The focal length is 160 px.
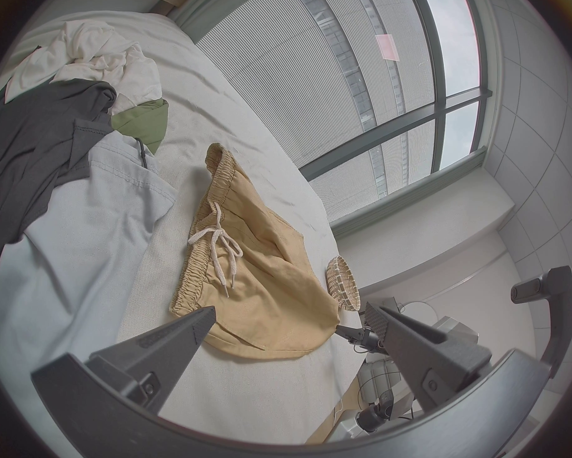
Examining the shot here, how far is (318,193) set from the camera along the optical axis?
171.2cm

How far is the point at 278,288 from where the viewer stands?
12.56 inches

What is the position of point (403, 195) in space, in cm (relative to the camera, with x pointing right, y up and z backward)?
(145.4, 40.8, -170.4)

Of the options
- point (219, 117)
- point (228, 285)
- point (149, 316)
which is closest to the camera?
point (149, 316)

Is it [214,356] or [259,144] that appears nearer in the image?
[214,356]

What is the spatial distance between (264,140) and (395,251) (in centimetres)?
191.5

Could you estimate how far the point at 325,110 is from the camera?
43.20 inches

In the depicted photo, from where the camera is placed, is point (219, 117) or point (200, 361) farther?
point (219, 117)

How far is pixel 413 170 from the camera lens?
5.254ft

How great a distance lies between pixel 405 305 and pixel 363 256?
1108mm

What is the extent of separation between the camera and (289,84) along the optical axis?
35.66 inches

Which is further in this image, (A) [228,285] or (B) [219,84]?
(B) [219,84]

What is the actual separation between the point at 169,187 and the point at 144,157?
5.6 centimetres

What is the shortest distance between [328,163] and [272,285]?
1360mm

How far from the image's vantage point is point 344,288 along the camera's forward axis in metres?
0.606

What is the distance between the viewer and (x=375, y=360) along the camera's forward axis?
182.9cm

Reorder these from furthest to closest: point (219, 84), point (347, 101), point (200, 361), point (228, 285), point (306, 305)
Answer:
point (347, 101), point (219, 84), point (306, 305), point (228, 285), point (200, 361)

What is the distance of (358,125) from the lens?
122.3 centimetres

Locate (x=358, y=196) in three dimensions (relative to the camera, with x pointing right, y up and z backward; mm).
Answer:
(872, 387, -1837)

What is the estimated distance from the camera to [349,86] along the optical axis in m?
0.936

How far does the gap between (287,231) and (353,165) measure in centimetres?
130.7

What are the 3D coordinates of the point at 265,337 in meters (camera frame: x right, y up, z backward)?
(-0.036, -0.190, -0.253)

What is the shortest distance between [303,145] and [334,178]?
47.4cm
